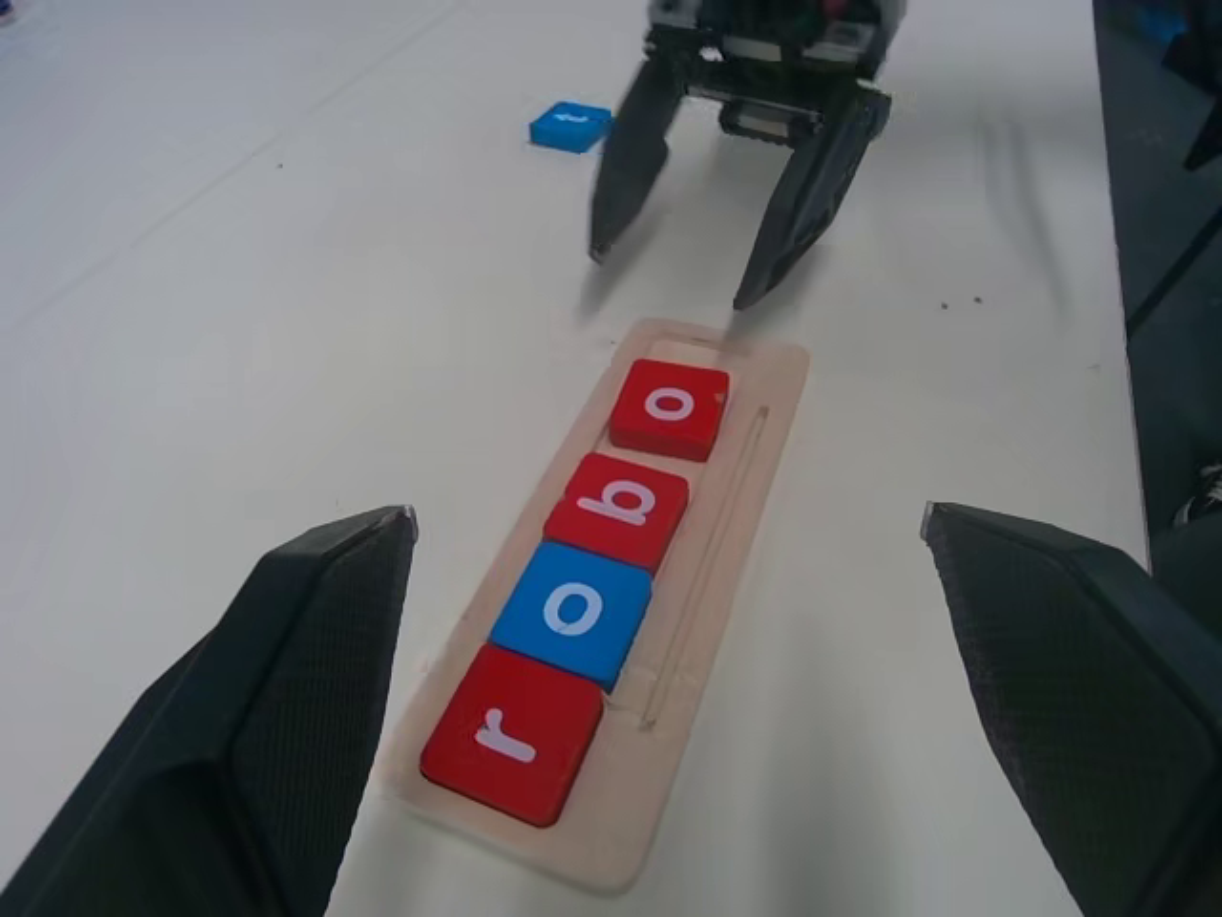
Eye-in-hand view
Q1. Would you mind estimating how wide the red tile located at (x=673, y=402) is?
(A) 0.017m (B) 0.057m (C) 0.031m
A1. C

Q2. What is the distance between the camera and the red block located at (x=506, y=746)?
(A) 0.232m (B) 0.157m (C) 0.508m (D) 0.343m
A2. B

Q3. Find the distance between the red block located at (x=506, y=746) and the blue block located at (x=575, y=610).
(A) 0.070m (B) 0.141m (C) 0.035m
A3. C

